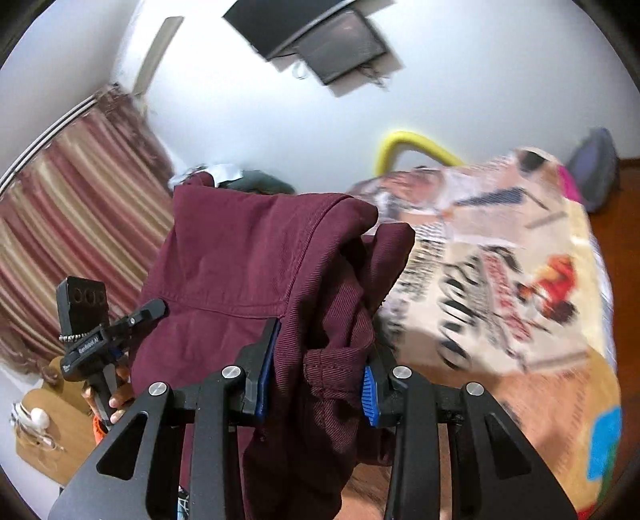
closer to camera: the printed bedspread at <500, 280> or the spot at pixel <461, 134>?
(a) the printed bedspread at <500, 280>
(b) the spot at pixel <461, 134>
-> (a)
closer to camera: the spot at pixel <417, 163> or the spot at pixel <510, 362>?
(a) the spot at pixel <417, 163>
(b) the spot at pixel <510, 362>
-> (b)
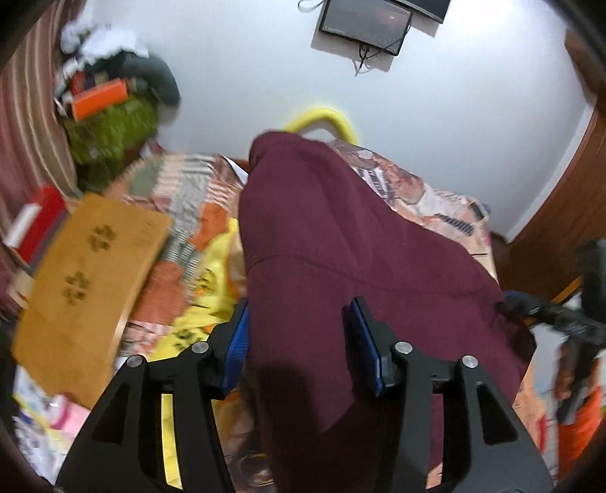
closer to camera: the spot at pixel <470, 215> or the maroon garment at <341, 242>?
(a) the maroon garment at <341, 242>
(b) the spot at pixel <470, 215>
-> (a)
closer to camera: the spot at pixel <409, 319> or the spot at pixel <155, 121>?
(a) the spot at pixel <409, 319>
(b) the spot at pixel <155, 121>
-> (a)
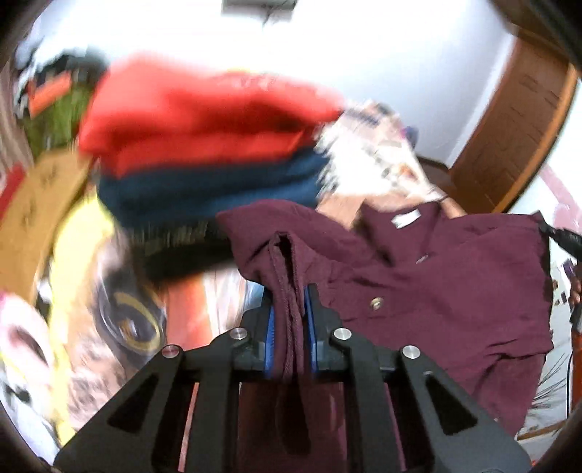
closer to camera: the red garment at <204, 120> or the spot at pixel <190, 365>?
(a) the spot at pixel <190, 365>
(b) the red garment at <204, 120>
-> (a)
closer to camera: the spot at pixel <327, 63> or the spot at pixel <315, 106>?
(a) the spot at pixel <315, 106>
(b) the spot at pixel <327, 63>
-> (a)
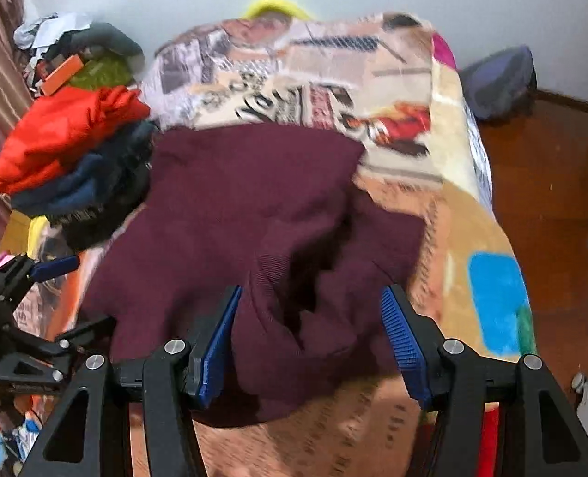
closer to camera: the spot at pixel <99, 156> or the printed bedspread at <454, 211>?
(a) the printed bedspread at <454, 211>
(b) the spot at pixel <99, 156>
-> (a)
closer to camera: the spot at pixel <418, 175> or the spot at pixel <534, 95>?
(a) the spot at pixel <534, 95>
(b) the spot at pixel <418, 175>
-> (b)
